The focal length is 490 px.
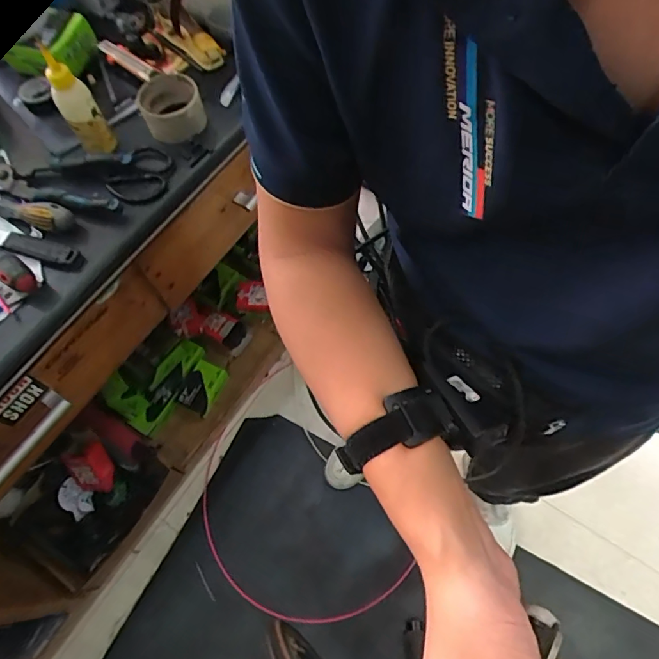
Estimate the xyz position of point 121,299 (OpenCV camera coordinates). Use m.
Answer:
(-0.293, -0.043, 0.690)

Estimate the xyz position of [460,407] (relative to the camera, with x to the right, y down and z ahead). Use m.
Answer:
(0.091, 0.054, 0.339)

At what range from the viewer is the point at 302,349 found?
13.54 inches

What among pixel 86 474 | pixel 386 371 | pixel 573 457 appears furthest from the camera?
pixel 86 474

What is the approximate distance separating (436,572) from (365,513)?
1.05 meters

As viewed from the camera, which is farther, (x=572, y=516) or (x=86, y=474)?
(x=572, y=516)

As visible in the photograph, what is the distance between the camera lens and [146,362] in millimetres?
1186

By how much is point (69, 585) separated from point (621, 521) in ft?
4.45

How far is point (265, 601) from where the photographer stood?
1.17 m

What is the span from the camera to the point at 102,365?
726 mm

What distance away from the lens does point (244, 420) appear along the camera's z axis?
139.8 cm

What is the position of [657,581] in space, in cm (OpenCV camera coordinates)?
(81.8, 63.0, 122.2)

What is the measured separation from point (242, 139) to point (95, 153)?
0.661 ft

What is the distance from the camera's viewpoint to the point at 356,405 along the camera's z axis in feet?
1.04

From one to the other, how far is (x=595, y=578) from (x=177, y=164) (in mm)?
1366

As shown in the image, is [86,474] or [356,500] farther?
[356,500]

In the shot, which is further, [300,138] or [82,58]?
[82,58]

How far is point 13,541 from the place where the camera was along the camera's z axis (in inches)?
42.89

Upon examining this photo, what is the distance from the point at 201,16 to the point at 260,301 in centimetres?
70.5

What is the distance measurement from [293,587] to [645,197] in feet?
3.96

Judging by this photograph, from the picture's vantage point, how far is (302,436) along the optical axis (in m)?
1.38

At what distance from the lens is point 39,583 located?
99.5 cm

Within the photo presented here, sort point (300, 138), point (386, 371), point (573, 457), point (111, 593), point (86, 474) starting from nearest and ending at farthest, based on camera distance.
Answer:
point (300, 138)
point (386, 371)
point (573, 457)
point (86, 474)
point (111, 593)
